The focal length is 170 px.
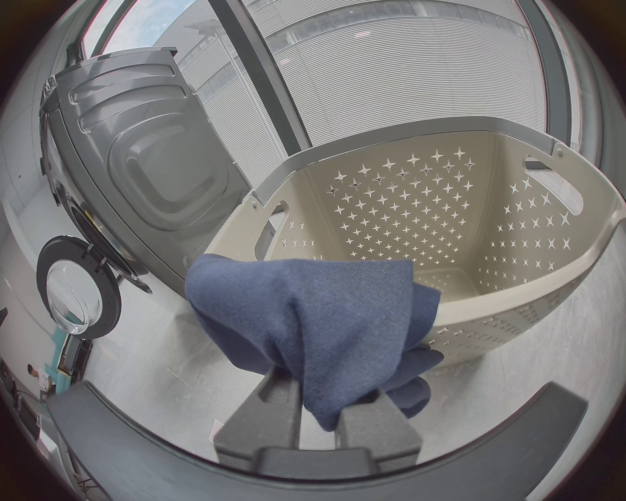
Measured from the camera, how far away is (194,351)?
18.77 inches

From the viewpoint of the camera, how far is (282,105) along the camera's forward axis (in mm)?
526

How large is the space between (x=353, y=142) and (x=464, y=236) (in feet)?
0.938

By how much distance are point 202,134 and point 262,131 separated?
44.8 cm

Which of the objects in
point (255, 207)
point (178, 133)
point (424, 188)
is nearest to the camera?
point (255, 207)

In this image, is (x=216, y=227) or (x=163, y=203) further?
(x=216, y=227)

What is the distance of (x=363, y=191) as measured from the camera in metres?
0.268

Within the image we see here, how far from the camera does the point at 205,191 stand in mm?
363

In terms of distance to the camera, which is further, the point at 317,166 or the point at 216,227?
the point at 216,227

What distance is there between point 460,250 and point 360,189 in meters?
0.267

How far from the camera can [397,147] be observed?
212mm

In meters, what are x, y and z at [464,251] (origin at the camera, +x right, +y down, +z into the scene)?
(0.330, 0.004, 0.295)

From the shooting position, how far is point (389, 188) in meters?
0.255

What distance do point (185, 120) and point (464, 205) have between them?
643 mm

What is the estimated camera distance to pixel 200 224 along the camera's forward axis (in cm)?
34.6

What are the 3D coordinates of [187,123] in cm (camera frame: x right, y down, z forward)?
(-31.7, -31.7, 30.1)

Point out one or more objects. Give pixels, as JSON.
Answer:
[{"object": "cloth", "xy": [314, 320]}, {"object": "basket", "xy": [516, 307]}]

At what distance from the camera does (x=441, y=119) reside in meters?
0.168
